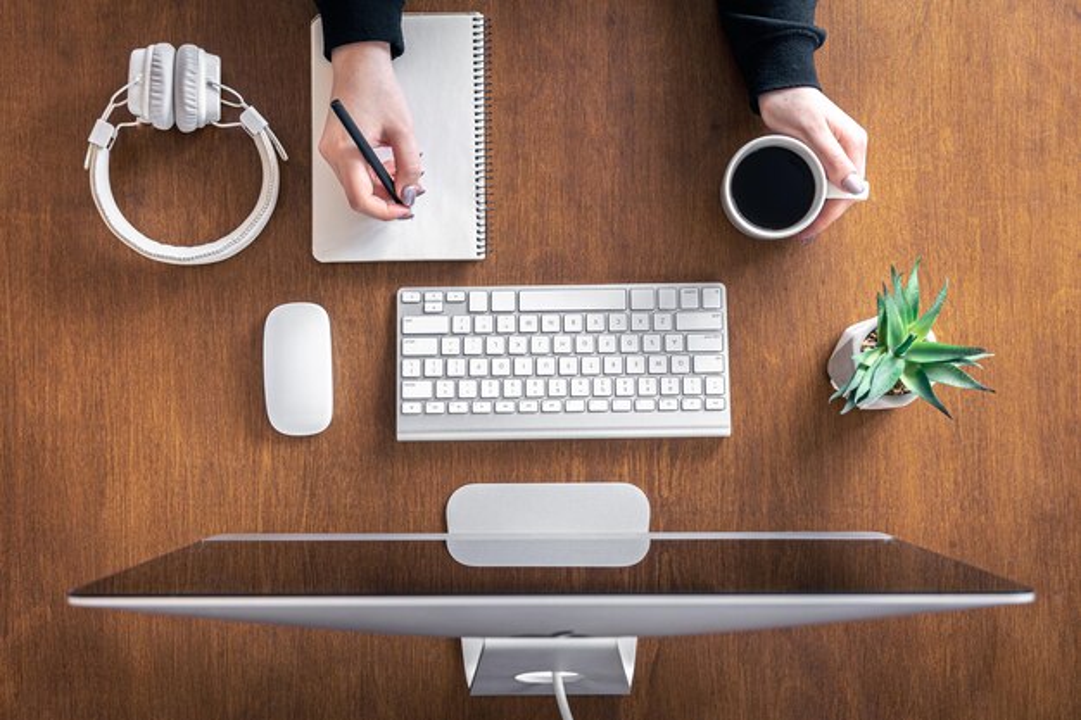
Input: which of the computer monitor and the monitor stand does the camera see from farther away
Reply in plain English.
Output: That would be the monitor stand.
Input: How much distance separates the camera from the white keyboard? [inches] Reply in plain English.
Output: The depth is 39.1 in.
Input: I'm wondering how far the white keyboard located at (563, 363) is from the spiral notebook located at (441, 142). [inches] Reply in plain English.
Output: Roughly 8.2 in.
